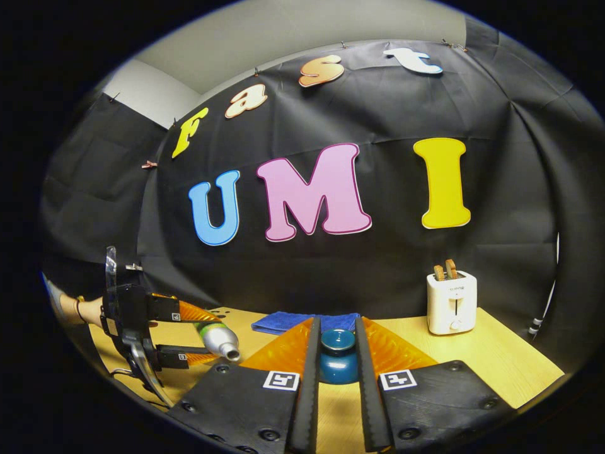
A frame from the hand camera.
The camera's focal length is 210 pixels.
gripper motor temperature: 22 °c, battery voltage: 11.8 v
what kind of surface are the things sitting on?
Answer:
a light wooden table
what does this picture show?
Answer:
it's a fisheye view of a gripper over a table with a toaster, a blue cloth and a teal object, in front of a black backdrop with big colorful letters.
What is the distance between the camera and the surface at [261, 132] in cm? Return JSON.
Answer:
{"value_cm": 84.7}
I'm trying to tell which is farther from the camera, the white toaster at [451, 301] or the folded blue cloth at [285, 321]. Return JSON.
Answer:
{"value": "folded blue cloth"}
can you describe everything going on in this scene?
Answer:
a gripper with black and orange fingers is reaching over a wooden table toward a round teal object, with a blue cloth and a white toaster holding slices of bread nearby. on the left, someone's hand is by a second gripper, next to a silver and green bottle-shaped object. behind it all is a black backdrop with colorful letters spelling "fast umi".
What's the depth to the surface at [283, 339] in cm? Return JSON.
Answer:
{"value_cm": 10.5}
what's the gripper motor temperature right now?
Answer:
the gripper motor is at 22 °c.
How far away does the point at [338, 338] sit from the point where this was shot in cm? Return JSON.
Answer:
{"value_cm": 10.4}
